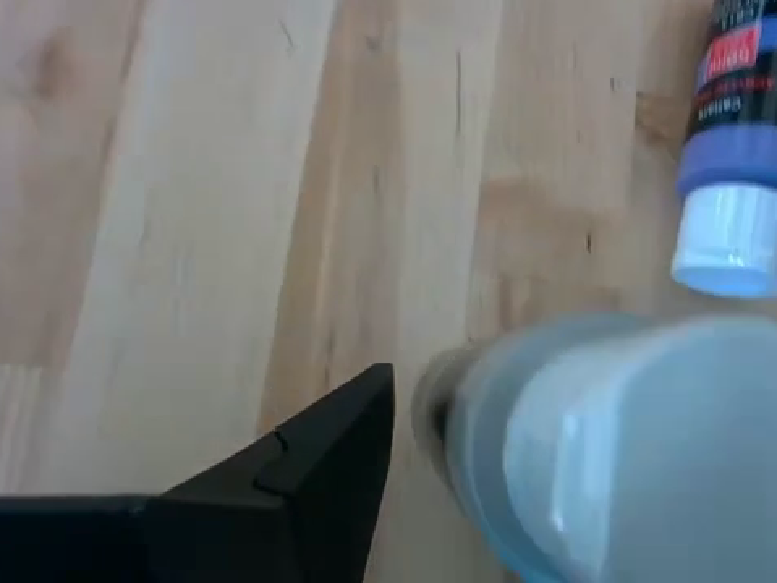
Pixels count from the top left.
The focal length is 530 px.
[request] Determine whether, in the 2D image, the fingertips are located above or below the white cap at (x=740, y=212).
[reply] In the 2D image, the fingertips are below the white cap at (x=740, y=212).
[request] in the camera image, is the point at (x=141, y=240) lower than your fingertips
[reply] No.
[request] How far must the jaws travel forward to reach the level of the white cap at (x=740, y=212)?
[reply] 2.7 cm forward.
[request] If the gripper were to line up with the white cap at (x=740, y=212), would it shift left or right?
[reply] Easy: right.
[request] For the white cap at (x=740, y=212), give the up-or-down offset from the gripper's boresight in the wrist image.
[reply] A correction of 3.2 cm up.
